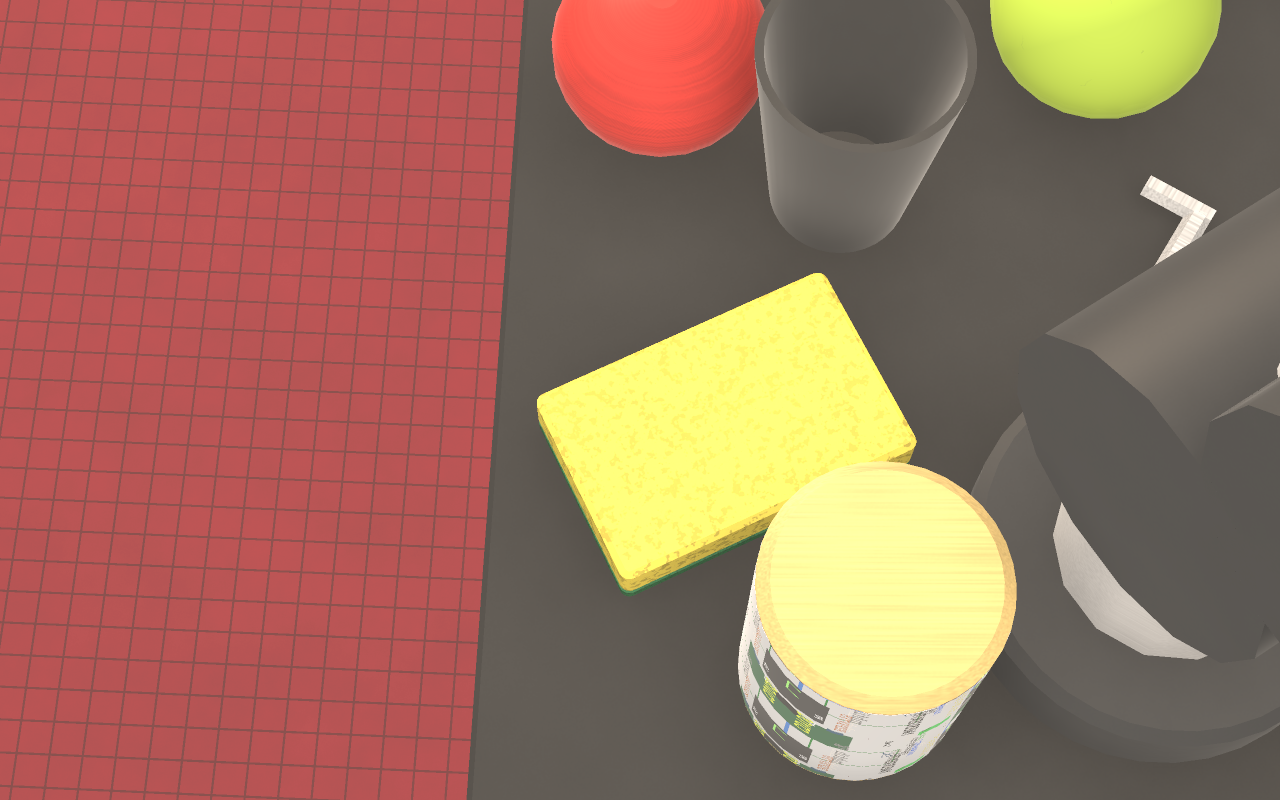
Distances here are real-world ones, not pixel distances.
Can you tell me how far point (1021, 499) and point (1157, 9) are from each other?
172 millimetres

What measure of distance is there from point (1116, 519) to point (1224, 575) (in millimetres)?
48

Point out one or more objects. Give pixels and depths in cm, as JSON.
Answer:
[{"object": "sponge", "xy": [719, 430], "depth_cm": 70.3}, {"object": "can", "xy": [872, 618], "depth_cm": 59.3}]

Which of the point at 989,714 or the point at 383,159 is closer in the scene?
the point at 989,714

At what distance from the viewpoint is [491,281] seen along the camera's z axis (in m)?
1.434

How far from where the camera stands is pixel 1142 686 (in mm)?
663

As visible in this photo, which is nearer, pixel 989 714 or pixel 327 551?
pixel 989 714

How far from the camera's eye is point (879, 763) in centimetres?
65.7

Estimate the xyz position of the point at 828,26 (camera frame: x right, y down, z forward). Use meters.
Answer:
(0.063, -0.124, 0.707)

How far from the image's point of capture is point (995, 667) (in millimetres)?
690

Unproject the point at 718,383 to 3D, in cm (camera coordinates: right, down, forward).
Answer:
(2.6, -0.5, 70.9)

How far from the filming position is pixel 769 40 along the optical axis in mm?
681

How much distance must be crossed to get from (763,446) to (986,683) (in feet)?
0.351

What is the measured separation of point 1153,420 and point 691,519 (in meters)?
0.219

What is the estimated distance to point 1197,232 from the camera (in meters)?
0.748

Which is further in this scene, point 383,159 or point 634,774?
point 383,159

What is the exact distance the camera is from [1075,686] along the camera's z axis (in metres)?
0.663

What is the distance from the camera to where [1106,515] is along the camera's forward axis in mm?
564
